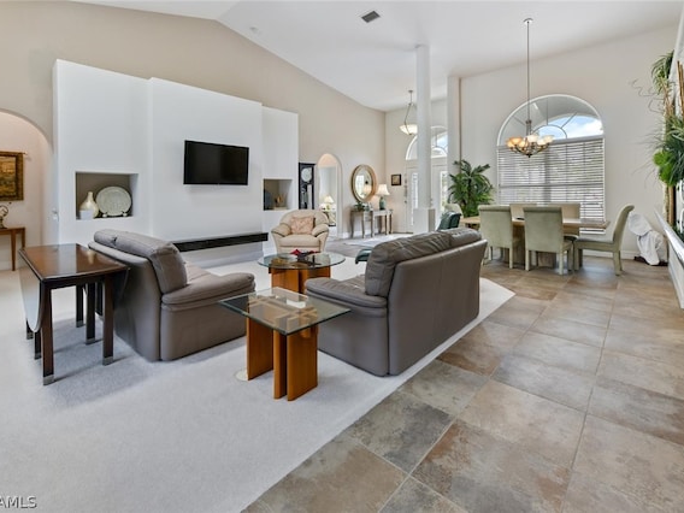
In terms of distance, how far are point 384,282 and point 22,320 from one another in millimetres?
3492

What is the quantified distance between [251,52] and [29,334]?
6259mm

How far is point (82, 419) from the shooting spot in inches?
74.8

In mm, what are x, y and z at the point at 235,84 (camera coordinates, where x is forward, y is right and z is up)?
(6939, -2034, 3271)

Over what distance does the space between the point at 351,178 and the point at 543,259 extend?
5431 mm

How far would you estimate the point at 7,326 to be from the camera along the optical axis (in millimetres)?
3229

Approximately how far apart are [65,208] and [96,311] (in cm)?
211

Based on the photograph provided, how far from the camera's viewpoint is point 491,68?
787 cm

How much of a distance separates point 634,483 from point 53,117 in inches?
265

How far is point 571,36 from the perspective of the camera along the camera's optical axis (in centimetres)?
643

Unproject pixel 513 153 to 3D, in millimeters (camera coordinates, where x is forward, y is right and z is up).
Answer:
(7966, 3704, 2224)

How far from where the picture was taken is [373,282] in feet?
7.62

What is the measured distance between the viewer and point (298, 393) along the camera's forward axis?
2.12m

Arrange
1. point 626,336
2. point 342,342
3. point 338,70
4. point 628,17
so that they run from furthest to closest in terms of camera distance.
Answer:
point 338,70, point 628,17, point 626,336, point 342,342

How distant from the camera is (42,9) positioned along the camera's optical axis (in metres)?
4.81

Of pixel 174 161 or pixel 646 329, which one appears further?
pixel 174 161

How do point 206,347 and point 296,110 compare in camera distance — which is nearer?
point 206,347

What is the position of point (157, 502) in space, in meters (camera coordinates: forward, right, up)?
(1.37, -0.70, -0.93)

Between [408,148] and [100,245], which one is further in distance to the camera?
[408,148]

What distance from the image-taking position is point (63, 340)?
294 centimetres

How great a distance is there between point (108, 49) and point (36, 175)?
2420 millimetres

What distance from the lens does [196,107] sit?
5.76 meters

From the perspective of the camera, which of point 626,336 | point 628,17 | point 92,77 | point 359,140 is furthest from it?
point 359,140
